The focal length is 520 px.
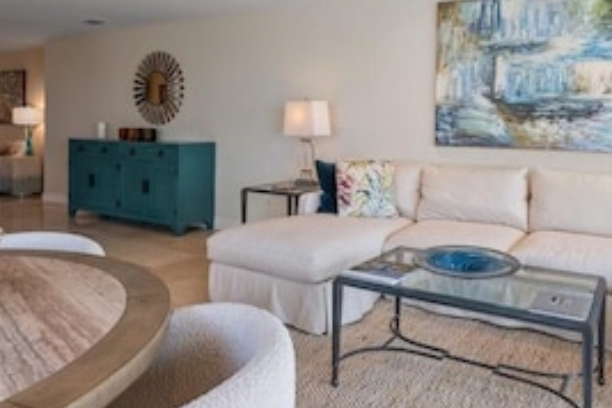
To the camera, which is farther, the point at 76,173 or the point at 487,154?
the point at 76,173

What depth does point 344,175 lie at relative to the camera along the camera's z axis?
356 cm

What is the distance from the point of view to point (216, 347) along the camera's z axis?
1240 millimetres

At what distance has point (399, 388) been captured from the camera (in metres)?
2.29

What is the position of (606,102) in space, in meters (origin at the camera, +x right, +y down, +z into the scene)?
(1.94, -0.67, 3.13)

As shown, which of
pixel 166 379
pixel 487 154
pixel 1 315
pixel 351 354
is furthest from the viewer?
pixel 487 154

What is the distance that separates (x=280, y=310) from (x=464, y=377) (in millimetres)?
1027

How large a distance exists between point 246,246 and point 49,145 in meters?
4.82

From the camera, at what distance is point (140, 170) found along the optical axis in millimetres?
5237

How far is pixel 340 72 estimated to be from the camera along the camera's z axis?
13.9 ft

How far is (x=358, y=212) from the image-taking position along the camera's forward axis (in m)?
3.52

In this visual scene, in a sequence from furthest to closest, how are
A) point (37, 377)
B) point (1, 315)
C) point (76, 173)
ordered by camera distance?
point (76, 173) > point (1, 315) > point (37, 377)

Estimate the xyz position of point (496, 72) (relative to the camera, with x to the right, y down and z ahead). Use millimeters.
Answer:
(1359, -955, 3488)

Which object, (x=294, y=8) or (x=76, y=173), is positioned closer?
(x=294, y=8)

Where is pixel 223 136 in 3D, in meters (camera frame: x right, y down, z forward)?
(-0.78, -0.72, 5.13)

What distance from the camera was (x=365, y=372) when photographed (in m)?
2.43

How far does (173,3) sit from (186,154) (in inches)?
54.5

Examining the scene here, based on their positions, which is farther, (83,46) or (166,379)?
(83,46)

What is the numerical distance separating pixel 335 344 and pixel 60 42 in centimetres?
583

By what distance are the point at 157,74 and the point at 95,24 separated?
83 cm

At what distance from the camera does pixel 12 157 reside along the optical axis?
743 cm

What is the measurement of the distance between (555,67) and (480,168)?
844mm

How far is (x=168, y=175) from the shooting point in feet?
16.5
